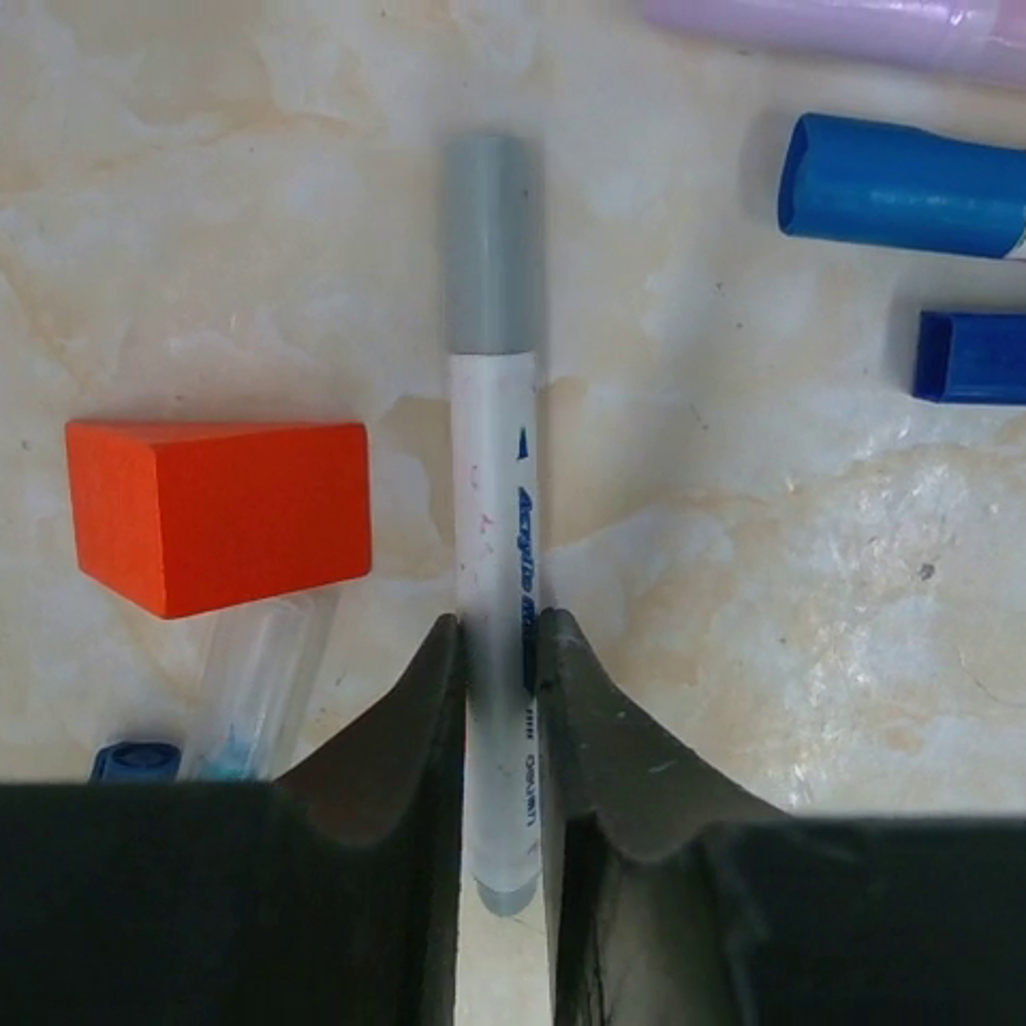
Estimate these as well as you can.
Q: How far does the small grey cap located at (490, 182) extend at its longest? Give it in centimetres. Tell me briefly.
A: About 3.1 cm, I think.
Q: Give me the width of the small grey cap located at (490, 182), please. Give it in centimetres. Tell me briefly.
A: It's about 1.4 cm across.
Q: The small grey cap located at (490, 182) is how far from the camera? Give it in centimetres. Tell me briefly.
A: Roughly 13.3 cm from the viewpoint.
